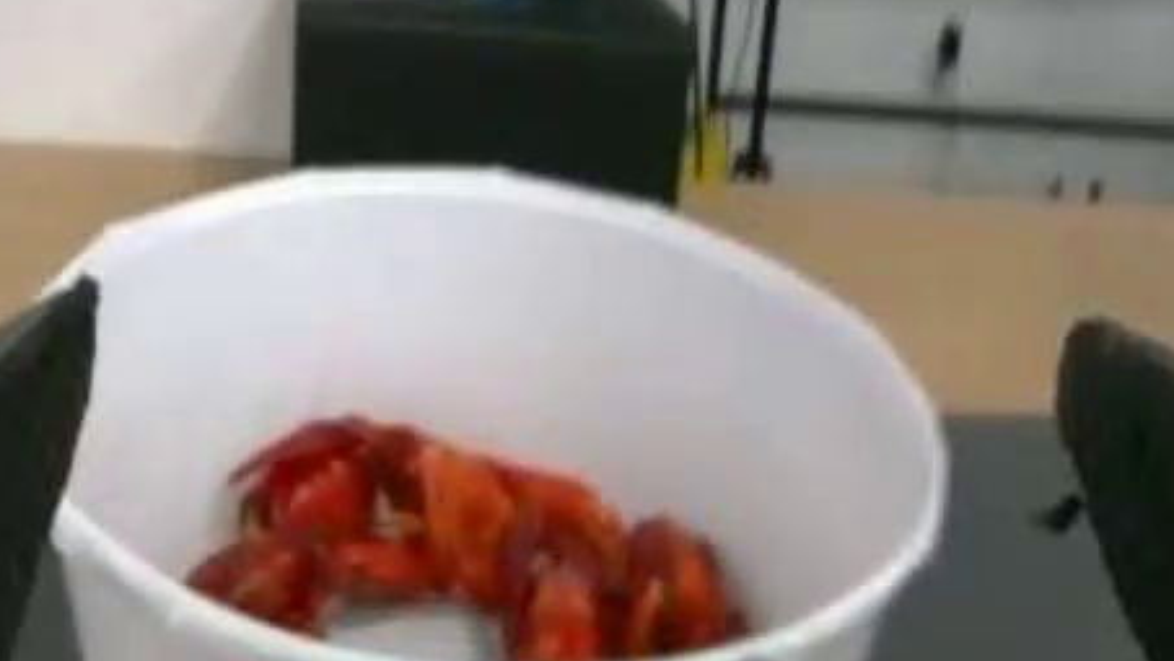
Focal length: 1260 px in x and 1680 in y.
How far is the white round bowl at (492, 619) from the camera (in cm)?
26.8
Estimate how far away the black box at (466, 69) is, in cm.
64.0
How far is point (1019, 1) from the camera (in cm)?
307.0
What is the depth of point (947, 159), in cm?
315.9
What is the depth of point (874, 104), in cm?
310.5
